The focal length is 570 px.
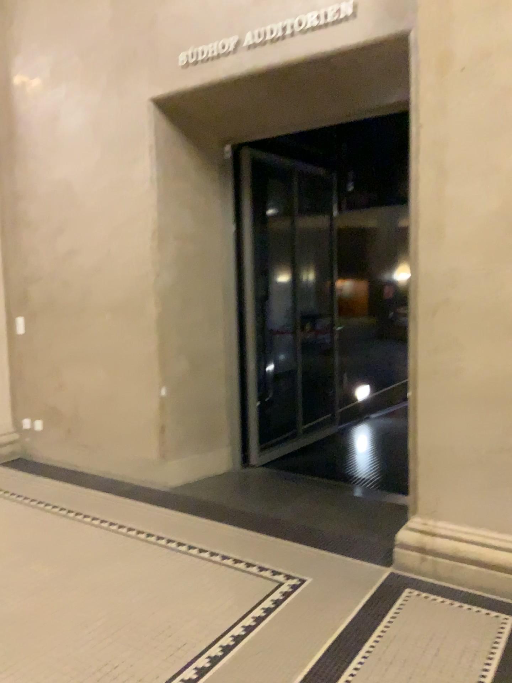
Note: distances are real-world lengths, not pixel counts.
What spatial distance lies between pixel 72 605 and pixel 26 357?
111 inches

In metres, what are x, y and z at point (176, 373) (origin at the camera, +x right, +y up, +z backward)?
(-0.58, -0.29, -4.18)

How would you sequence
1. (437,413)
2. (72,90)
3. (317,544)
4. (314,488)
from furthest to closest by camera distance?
(72,90) → (314,488) → (317,544) → (437,413)

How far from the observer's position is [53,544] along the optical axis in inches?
128

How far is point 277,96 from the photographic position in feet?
11.9

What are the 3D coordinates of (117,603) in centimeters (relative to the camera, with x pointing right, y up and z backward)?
(-63, -124, -262)

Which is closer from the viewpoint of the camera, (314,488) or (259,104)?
(259,104)

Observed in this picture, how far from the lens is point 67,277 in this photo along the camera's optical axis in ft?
15.0

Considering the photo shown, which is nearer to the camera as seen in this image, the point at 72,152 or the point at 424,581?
the point at 424,581

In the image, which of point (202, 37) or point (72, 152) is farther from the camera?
point (72, 152)

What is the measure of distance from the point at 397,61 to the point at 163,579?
9.77ft

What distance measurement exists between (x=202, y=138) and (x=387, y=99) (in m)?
1.38

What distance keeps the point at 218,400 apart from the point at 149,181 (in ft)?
5.65

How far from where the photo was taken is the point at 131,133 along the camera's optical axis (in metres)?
4.05

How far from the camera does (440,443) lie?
283cm

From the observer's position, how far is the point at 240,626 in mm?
2408

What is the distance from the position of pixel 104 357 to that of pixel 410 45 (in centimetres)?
298

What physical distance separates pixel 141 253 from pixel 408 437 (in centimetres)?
226

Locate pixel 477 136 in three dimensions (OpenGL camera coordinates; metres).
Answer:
(1.02, 0.90, -2.61)

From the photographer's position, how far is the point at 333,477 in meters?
4.32

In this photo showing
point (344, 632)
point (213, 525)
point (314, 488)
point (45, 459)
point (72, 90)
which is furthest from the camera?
point (45, 459)

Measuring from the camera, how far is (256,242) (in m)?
4.54

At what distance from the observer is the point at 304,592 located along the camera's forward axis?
266 cm
